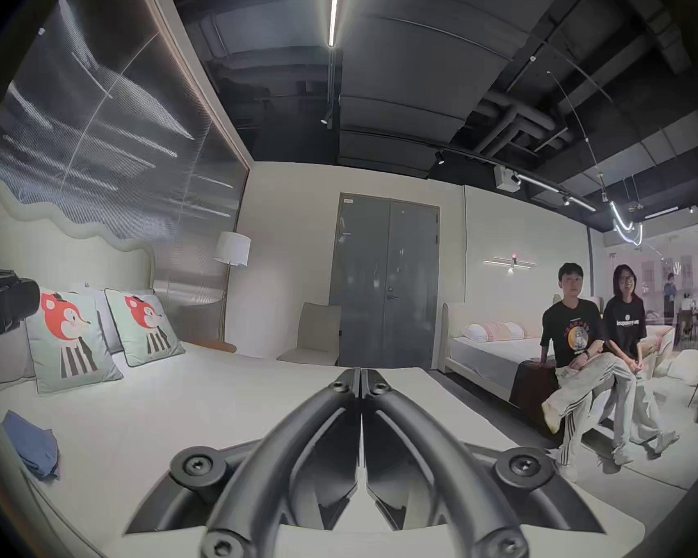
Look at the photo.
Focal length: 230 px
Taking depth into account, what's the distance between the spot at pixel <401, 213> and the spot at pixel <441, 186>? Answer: 822 mm
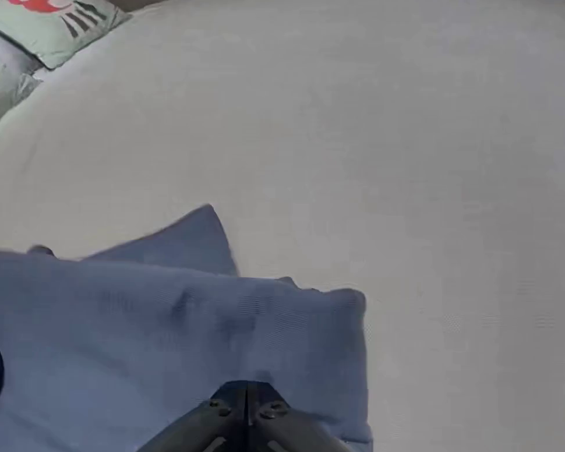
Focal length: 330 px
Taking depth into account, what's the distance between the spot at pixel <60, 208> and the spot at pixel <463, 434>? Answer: 307 mm
